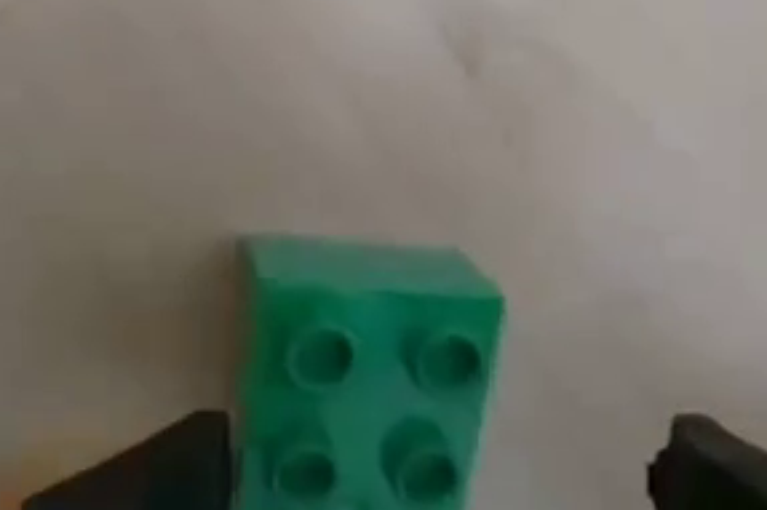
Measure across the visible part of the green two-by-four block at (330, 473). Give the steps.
Physical size ≈ 2.8 cm
Edges: (240, 468), (466, 483)
Size in pixels = sqrt((466 - 240)^2 + (483 - 468)^2) = 226 px
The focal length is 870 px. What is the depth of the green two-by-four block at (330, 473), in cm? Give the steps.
Depth = focal length * physical size / size in pixels = 870 * 2.8 / 226 = 10.8 cm
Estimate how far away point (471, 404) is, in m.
0.11
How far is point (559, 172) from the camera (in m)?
0.12
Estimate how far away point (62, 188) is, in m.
0.11
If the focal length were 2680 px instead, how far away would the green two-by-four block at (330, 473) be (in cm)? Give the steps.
Depth = focal length * physical size / size in pixels = 2680 * 2.8 / 226 = 33.2 cm
